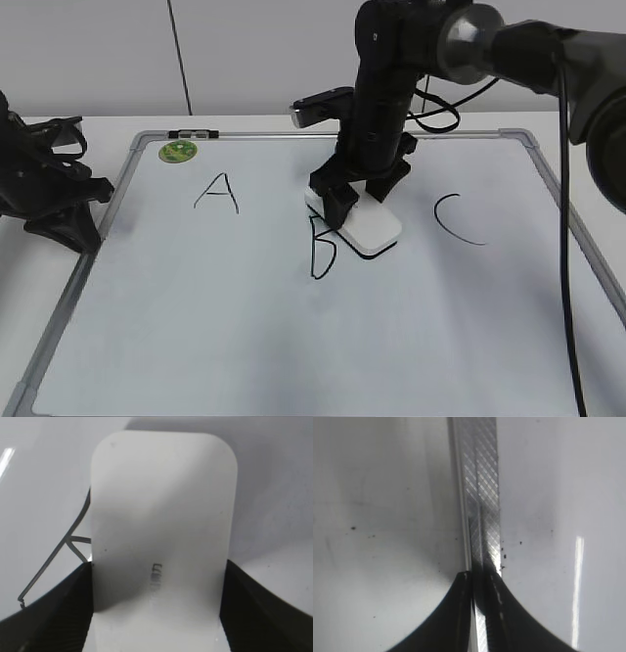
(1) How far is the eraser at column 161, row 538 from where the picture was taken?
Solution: About 11.2 cm.
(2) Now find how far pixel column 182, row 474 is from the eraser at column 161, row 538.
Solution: About 3.1 cm.
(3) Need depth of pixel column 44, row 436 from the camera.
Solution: About 13.5 cm.
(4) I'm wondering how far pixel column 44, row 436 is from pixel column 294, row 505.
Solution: About 14.3 cm.
